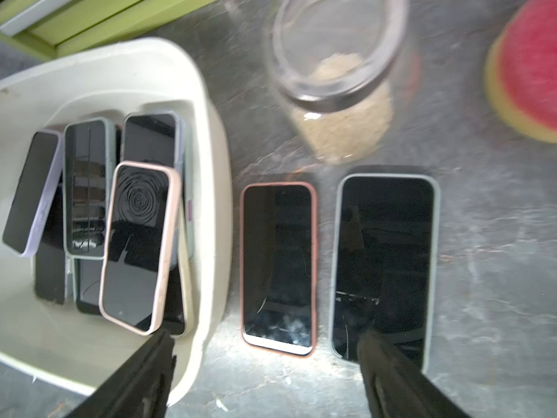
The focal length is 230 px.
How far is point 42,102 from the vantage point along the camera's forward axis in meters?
0.27

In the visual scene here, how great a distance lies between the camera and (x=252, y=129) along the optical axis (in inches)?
9.46

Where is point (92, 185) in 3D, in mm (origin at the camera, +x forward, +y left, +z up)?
(263, 218, 26)

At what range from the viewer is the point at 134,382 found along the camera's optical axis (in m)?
0.07

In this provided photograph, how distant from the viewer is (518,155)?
0.587 ft

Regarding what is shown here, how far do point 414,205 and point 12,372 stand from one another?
2.067 ft

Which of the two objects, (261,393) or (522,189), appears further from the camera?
(261,393)

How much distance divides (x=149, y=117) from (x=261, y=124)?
0.12 m

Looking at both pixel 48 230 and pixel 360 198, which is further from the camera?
pixel 48 230

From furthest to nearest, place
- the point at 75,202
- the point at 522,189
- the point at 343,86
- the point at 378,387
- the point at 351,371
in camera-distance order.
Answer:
the point at 75,202 → the point at 351,371 → the point at 522,189 → the point at 343,86 → the point at 378,387

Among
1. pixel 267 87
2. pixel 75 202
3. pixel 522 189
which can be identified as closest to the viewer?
pixel 522 189

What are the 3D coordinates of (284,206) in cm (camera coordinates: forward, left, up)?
(22.2, -0.6, 0.2)

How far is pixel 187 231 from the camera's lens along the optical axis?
0.810 feet

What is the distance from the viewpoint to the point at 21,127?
0.30 metres

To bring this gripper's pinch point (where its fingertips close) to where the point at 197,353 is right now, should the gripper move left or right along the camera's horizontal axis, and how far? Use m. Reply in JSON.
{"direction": "left", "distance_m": 0.054}

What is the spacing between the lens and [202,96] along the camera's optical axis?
0.16 meters

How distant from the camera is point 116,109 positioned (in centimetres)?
27.7

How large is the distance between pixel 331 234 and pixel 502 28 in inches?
7.58

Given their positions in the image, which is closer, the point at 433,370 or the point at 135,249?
the point at 433,370

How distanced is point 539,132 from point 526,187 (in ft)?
0.12

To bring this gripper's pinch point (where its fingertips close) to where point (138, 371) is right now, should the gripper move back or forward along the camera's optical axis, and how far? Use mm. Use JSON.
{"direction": "back", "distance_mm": 26}

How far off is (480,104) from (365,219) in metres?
0.12

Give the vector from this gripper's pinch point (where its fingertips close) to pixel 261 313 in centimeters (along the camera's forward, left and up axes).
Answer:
(13.3, 1.3, -4.5)

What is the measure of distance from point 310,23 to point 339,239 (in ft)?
0.50

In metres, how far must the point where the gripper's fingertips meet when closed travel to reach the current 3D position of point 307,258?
0.12

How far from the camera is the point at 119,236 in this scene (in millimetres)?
230

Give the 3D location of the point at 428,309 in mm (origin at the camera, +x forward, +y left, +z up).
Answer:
(193, -120, -75)
